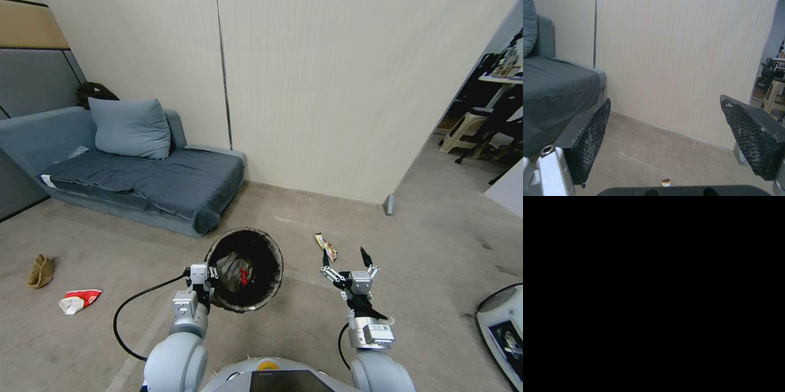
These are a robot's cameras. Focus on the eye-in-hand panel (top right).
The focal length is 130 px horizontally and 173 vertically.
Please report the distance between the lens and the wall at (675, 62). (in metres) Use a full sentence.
The wall at (675, 62) has a depth from the camera of 1.064 m.
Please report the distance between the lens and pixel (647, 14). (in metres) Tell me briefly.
Pixel (647, 14) has a depth from the camera of 1.036 m.
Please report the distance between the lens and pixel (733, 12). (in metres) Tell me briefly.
Pixel (733, 12) has a depth from the camera of 0.905 m.
